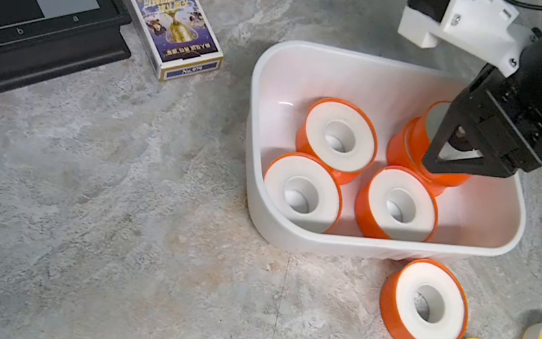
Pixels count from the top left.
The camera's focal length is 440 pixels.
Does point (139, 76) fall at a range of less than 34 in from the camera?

yep

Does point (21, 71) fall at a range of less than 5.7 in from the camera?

nope

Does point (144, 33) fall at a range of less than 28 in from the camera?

yep

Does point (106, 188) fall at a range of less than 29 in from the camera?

yep

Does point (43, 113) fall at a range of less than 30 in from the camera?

yep

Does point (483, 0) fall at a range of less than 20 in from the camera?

yep

